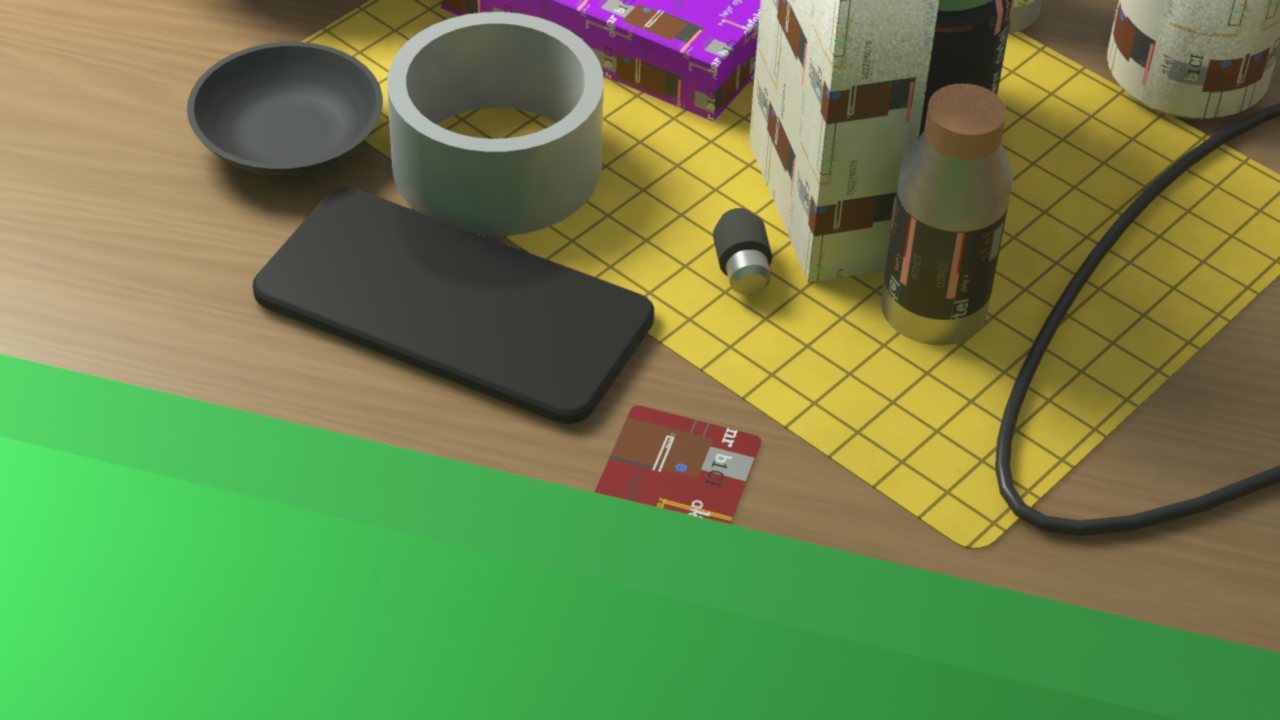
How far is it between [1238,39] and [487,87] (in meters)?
0.330

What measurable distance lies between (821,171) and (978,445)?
126mm

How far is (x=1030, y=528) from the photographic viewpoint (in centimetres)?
91.7

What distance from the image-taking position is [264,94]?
3.506 ft

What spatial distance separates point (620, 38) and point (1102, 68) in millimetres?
226

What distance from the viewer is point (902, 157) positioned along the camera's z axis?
3.160 feet

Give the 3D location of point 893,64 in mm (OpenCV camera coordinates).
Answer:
(98, -114, 925)

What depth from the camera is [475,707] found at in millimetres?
482

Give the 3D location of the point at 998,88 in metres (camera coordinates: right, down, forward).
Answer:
(0.158, -0.119, 1.053)

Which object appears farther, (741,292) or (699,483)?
(741,292)

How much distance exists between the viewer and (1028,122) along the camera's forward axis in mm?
1079

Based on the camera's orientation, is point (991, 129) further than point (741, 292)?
No

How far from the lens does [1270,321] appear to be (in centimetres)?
99.8

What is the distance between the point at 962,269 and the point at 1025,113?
0.160 metres

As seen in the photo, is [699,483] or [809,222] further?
[809,222]

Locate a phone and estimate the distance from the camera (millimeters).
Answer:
[456,304], 977 millimeters

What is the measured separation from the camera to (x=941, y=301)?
3.158 ft

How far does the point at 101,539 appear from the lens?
476 mm
